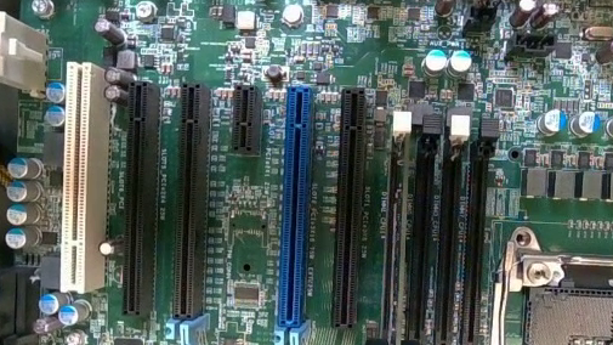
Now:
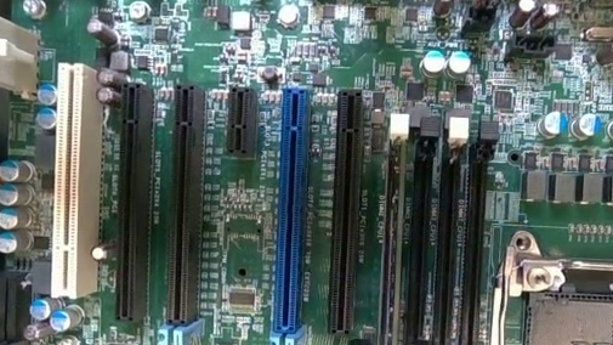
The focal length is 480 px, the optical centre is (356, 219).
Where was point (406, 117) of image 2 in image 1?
[408, 114]
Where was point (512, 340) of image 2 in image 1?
[513, 335]
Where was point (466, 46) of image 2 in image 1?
[467, 45]
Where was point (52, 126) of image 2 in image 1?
[61, 124]
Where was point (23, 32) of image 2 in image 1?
[32, 31]
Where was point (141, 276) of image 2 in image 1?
[148, 271]
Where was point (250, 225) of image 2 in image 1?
[255, 221]
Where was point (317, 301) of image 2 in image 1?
[321, 296]
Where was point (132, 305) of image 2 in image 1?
[139, 300]
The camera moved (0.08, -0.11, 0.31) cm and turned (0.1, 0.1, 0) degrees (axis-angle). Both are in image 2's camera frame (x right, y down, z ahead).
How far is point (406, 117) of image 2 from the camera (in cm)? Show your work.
Same point in image 1: (408, 114)
Lens distortion: small
With the camera's turn undone = (408, 114) rotated by (-0.1, -0.1, 0) degrees = (407, 115)
Parallax in y = 115 − 117 = -2 px, too small to triangulate
Estimated depth ≈ 16.5 cm
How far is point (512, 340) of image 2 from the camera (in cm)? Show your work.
Same point in image 1: (513, 335)
Lens distortion: small
With the camera's turn undone = (513, 335) rotated by (-0.1, -0.1, 0) degrees = (512, 336)
Parallax in y = 336 − 340 = -4 px, too small to triangulate
Estimated depth ≈ 18.2 cm
